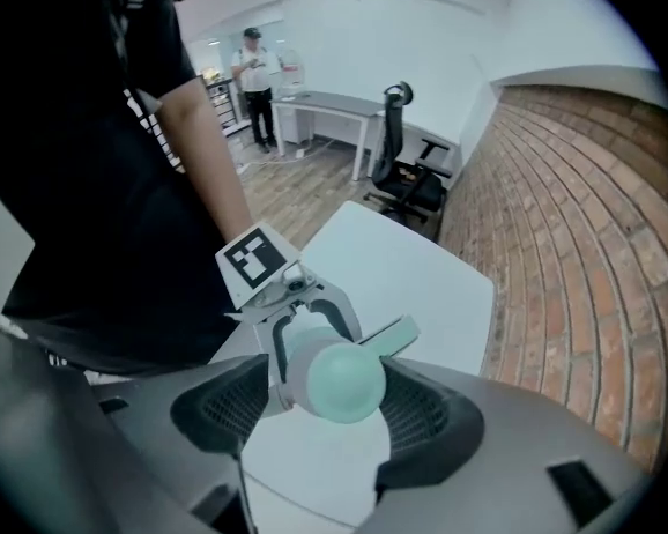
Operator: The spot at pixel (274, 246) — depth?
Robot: Close to 18 cm.
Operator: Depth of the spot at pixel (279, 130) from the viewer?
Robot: I'd estimate 196 cm.
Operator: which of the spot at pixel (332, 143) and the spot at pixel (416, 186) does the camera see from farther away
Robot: Looks like the spot at pixel (332, 143).
